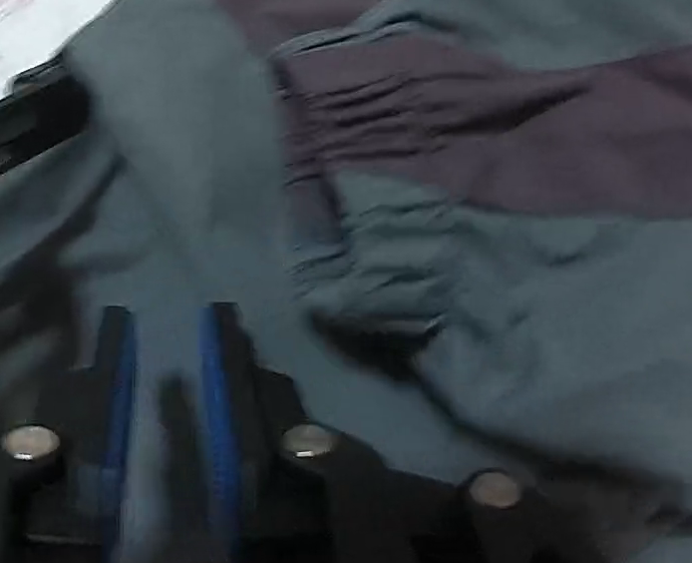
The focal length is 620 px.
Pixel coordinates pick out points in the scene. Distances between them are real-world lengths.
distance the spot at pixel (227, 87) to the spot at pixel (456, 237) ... 9.0cm
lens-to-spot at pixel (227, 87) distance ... 17.3cm
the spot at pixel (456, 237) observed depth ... 12.4cm
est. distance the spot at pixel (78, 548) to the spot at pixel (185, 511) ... 8.2cm
